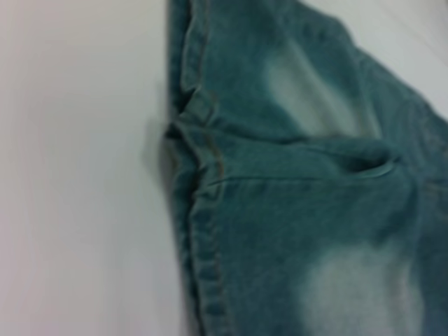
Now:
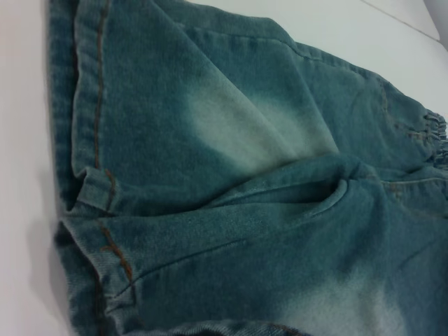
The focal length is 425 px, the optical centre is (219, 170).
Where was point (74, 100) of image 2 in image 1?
[186, 35]
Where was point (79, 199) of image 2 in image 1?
[187, 107]
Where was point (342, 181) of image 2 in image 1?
[389, 161]
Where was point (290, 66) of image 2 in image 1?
[350, 61]
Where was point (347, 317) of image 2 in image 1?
[376, 281]
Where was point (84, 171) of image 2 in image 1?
[193, 87]
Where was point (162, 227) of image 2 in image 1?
[247, 146]
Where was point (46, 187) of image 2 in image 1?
[162, 94]
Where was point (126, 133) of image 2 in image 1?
[220, 73]
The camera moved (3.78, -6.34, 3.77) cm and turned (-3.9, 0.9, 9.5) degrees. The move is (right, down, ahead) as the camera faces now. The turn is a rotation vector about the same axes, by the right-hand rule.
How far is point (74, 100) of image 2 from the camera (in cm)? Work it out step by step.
Same point in image 1: (186, 35)
Lens distortion: small
Without the rotation = (186, 35) rotated by (3.9, -0.9, -9.5) degrees = (154, 10)
Disparity in y = 10 - 100 = -90 px
Pixels from centre = 10 - 170 = -160 px
Depth = (focal length * move down - pixels from centre * move ahead) / disparity = (425 * (-6.34) - (-160) * 3.77) / (-90) = (-2694.5 - (-603.2)) / (-90) = -2091.3 / (-90) = 23.2 cm
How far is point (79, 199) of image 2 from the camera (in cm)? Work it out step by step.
Same point in image 1: (187, 107)
Lens distortion: small
Without the rotation = (187, 107) rotated by (3.9, -0.9, -9.5) degrees = (167, 84)
Disparity in y = 84 - 199 = -115 px
Pixels from centre = 84 - 170 = -86 px
Depth = (focal length * move down - pixels from centre * move ahead) / disparity = (425 * (-6.34) - (-86) * 3.77) / (-115) = (-2694.5 - (-324.22)) / (-115) = -2370.28 / (-115) = 20.6 cm
